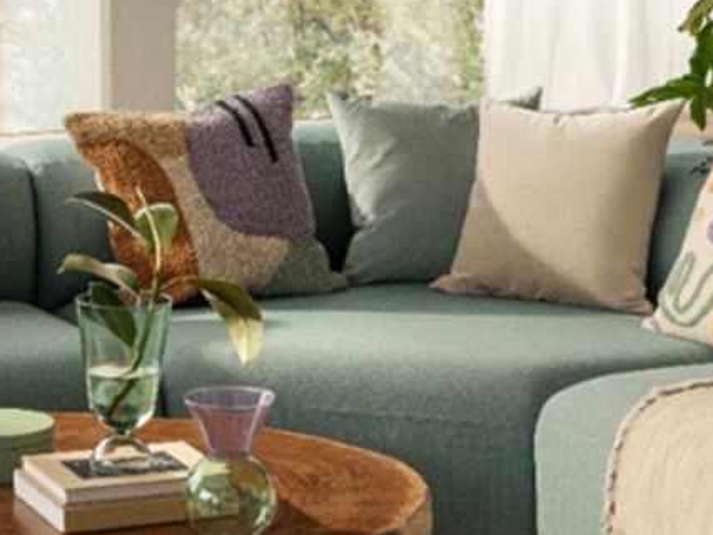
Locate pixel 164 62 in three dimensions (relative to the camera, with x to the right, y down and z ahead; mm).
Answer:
(-471, -502, 5801)

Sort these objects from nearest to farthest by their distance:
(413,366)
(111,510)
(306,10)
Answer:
(111,510), (413,366), (306,10)

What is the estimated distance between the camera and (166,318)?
3.35 meters

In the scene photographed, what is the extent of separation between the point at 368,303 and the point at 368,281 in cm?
22

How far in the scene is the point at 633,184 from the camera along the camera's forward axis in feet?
15.3

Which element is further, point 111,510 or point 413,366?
point 413,366

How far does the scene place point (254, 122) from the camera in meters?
4.83

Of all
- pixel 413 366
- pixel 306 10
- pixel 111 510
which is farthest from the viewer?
pixel 306 10

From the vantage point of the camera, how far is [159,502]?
317cm

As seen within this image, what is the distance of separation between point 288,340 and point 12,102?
83.7 inches

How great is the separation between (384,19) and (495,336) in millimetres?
2786

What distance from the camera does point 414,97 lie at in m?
7.12

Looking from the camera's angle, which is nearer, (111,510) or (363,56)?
(111,510)

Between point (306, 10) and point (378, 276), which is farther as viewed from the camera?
point (306, 10)

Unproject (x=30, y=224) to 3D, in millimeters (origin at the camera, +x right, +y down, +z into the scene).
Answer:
(-658, -86, 4778)

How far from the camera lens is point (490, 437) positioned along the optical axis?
13.4ft

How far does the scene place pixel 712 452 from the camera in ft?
11.7

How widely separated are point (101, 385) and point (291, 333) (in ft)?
3.46

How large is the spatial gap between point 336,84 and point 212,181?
7.49ft

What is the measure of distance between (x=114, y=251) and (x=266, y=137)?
1.28ft

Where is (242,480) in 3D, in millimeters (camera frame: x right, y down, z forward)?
(-150, 280, 3111)

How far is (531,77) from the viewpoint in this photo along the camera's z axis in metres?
6.52

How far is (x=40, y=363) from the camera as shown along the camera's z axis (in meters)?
4.24
